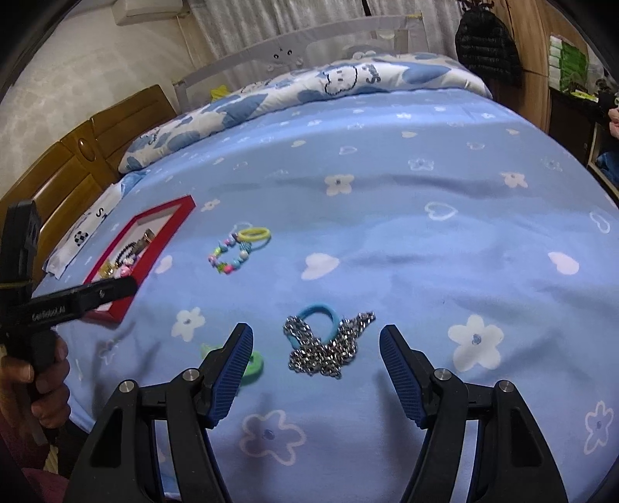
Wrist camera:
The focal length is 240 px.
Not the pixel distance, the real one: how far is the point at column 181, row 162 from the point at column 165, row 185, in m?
0.199 meters
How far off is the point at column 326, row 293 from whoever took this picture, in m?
0.196 meters
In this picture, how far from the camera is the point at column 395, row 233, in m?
0.221 meters
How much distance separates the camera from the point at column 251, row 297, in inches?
8.5 inches
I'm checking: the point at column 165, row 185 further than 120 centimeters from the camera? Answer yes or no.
no
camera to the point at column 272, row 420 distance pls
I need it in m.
0.131 meters
